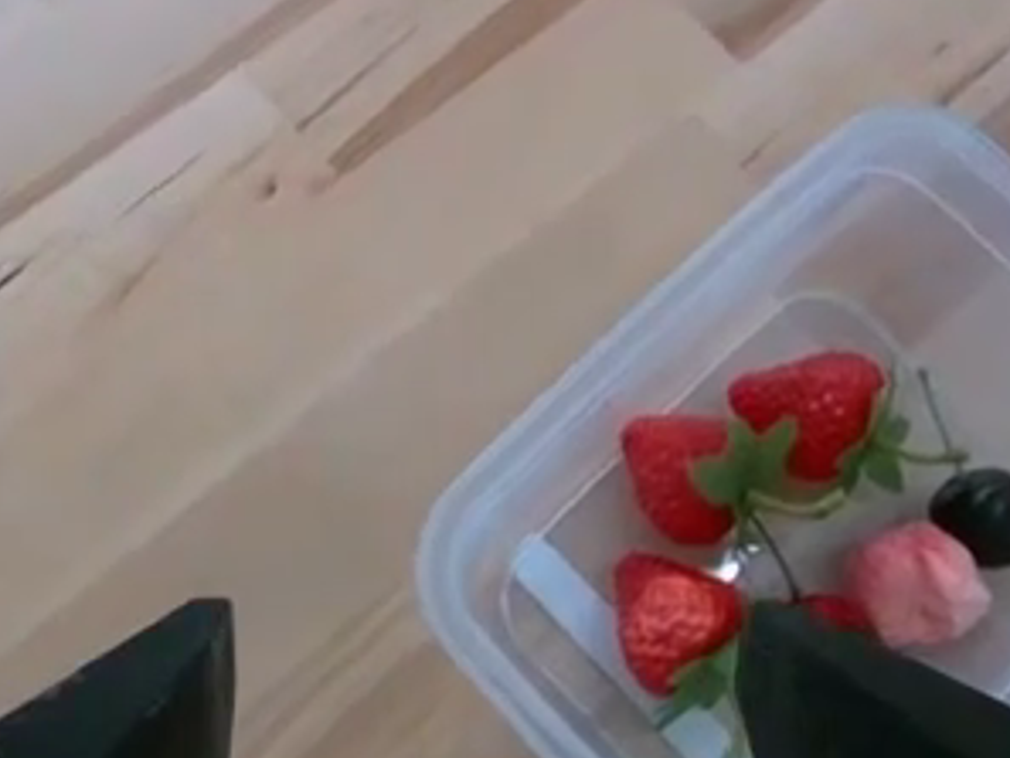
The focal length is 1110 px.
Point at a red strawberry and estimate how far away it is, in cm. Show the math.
Position in the image: (678, 606)
Opposite edges: (624, 646), (702, 576)
Size in pixels = √((702 - 624)² + (646 - 576)²) = 105 px
Physical size ≈ 2.4 cm
Distance = focal length · physical size / size in pixels = 1110 · 2.4 / 105 = 25.4 cm
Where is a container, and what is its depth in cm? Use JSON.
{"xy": [913, 256], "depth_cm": 30.5}
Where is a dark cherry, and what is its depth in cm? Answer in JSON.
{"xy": [981, 504], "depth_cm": 26.8}
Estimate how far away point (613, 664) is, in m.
0.273
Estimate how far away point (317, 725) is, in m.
0.265
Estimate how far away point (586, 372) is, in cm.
23.5
